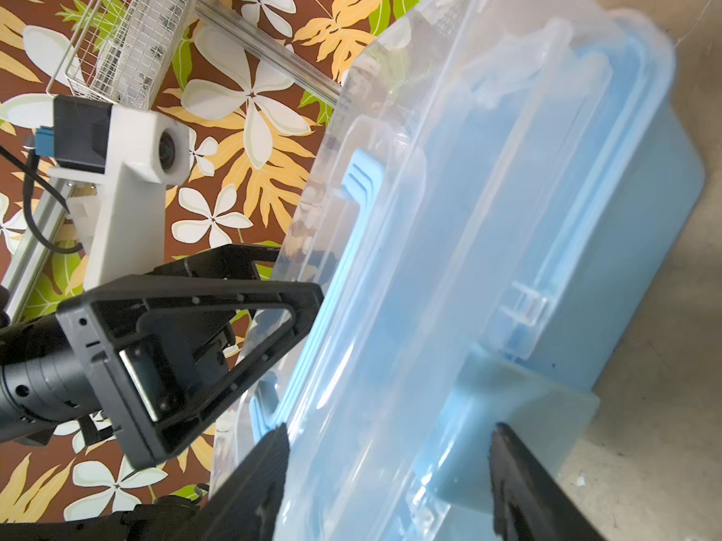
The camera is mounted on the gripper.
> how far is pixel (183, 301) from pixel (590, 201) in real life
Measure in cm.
roughly 14.7 centimetres
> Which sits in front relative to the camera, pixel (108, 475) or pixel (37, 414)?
Should be pixel (37, 414).
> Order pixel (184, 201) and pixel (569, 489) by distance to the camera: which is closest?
That's pixel (569, 489).
